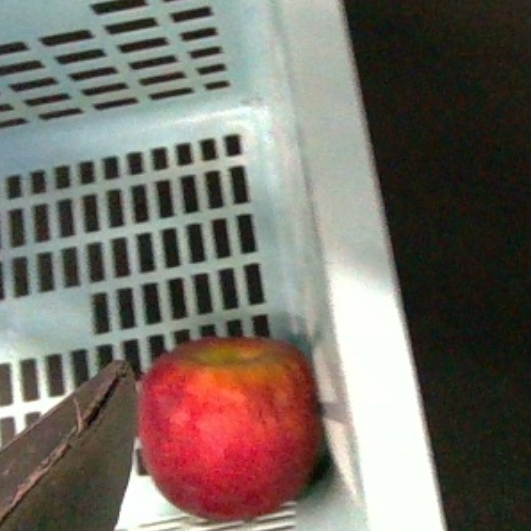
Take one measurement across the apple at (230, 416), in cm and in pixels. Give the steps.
Actual size ≈ 7.4 cm
Opposite edges: (230, 337), (230, 519)
Size in the image = 519 - 337 = 182 px
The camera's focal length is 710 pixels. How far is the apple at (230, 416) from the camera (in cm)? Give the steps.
Depth = focal length * actual size / size in the image = 710 * 7.4 / 182 = 28.9 cm
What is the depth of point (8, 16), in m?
0.287
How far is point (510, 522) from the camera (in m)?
0.406
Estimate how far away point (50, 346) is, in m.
0.359
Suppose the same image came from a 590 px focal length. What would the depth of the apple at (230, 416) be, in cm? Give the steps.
Depth = focal length * actual size / size in the image = 590 * 7.4 / 182 = 24.0 cm
